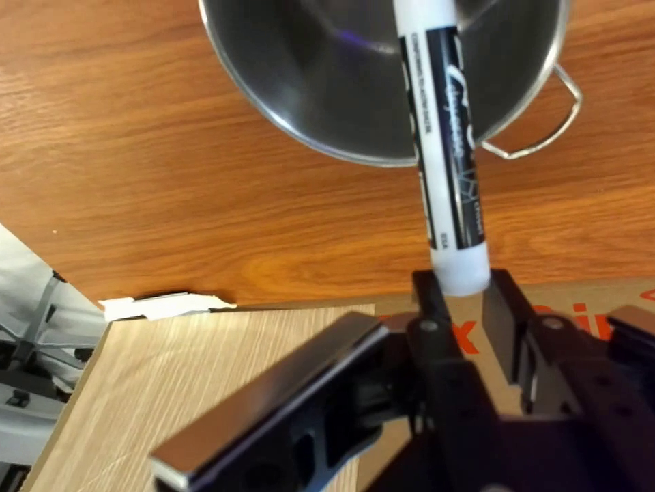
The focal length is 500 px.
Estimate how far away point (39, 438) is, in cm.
152.8
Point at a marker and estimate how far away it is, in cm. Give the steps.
Location: (445, 137)
Edges: (415, 150), (473, 141)
Size in the image = √((473 - 415)² + (150 - 141)²) = 59 px
Physical size ≈ 1.7 cm
Distance from the camera = focal length × physical size / size in the image = 500 × 1.7 / 59 = 14.4 cm
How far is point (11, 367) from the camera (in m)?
1.71
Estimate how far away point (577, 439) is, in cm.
8.8
